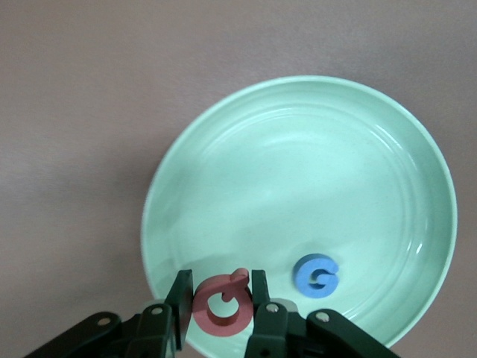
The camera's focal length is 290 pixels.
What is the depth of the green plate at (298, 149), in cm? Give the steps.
Physical span ≈ 18.8 cm
Opposite edges: (158, 170), (456, 232)
Span in pixels = sqrt((456 - 158)^2 + (232 - 170)^2) = 304 px
Distance from the camera = focal length * physical span / span in pixels = 290 * 18.8 / 304 = 17.9 cm
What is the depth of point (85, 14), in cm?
17.4
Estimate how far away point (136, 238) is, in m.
0.199
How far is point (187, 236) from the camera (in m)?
0.193
